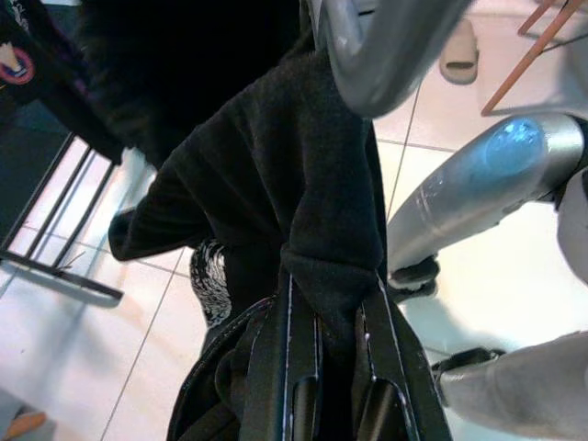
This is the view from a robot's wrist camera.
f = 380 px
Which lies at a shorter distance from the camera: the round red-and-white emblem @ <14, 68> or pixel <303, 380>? pixel <303, 380>
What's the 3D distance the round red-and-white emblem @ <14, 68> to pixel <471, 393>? 1.003 metres
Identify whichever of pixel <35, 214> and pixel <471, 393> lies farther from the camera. pixel <35, 214>
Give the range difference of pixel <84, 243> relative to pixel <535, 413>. 0.714 metres
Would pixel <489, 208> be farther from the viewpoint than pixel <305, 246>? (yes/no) yes
